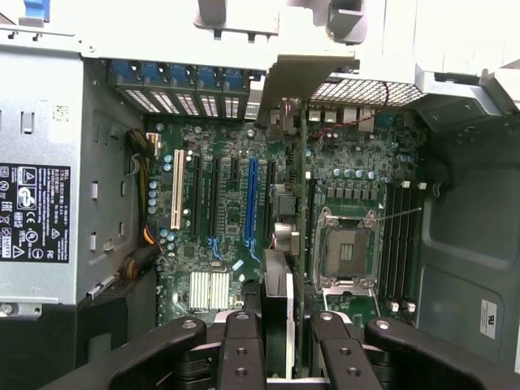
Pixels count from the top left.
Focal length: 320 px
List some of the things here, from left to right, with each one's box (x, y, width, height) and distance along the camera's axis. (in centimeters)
1. green motherboard: [146, 112, 281, 215], 35.9 cm
2. white expansion slot: [171, 150, 13, 79], 34.2 cm
3. black RAM slot: [191, 156, 11, 80], 34.9 cm
4. black RAM slot: [209, 158, 12, 79], 35.6 cm
5. black RAM slot: [230, 158, 9, 24], 35.8 cm
6. blue expansion slot: [244, 158, 14, 91], 36.2 cm
7. black RAM slot: [263, 161, 13, 79], 36.2 cm
8. black RAM slot: [306, 179, 11, 95], 36.4 cm
9. black RAM slot: [379, 184, 17, 116], 37.6 cm
10. black RAM slot: [385, 186, 16, 113], 37.8 cm
11. black RAM slot: [388, 188, 17, 112], 38.0 cm
12. black RAM slot: [394, 188, 20, 114], 38.0 cm
13. black RAM slot: [403, 189, 22, 108], 37.8 cm

